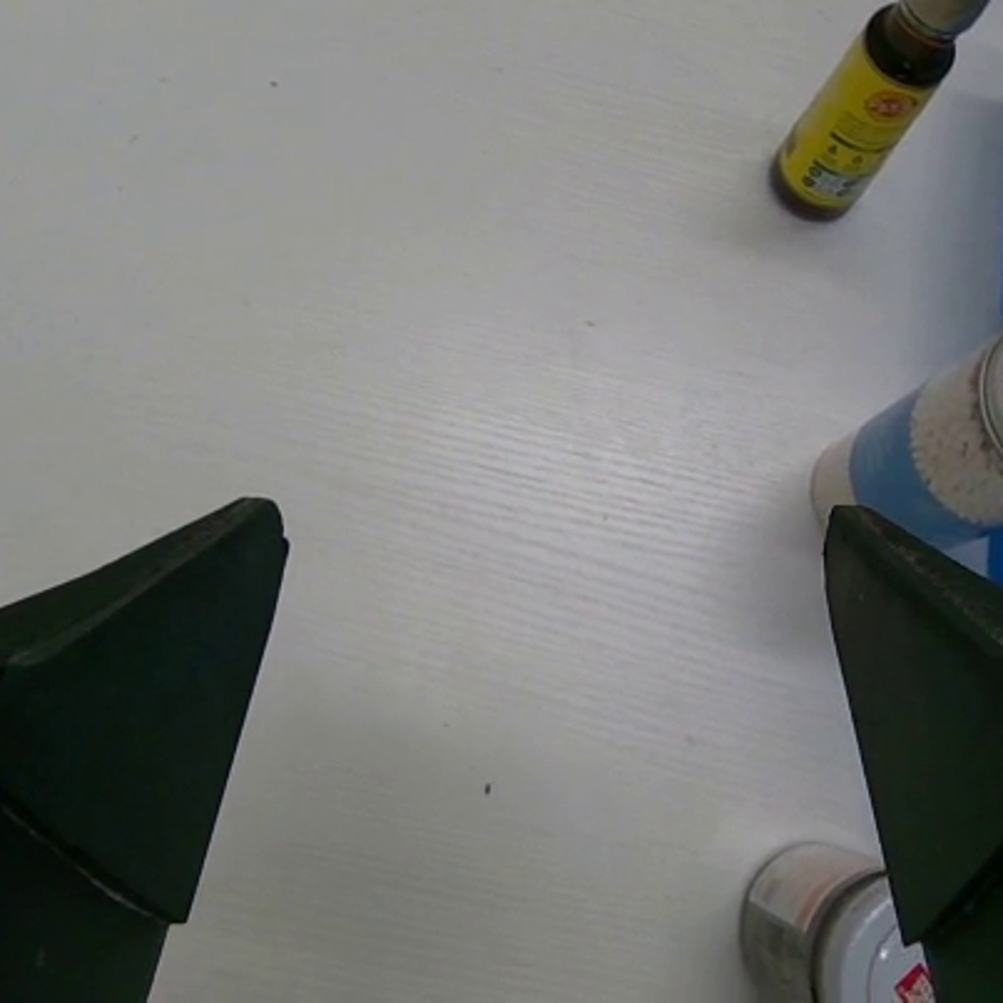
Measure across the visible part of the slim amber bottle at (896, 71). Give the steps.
True size ≈ 3.4 cm
Edges: (856, 43), (929, 95)
Size in the image = √((929 − 856)² + (95 − 43)²) = 90 px
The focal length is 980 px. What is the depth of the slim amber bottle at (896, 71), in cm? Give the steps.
Depth = focal length × true size / size in the image = 980 × 3.4 / 90 = 37.0 cm
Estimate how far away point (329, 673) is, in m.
0.367
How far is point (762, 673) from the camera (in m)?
0.391
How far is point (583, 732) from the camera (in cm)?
37.4
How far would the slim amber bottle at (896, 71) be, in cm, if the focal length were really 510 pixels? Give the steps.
Depth = focal length × true size / size in the image = 510 × 3.4 / 90 = 19.3 cm
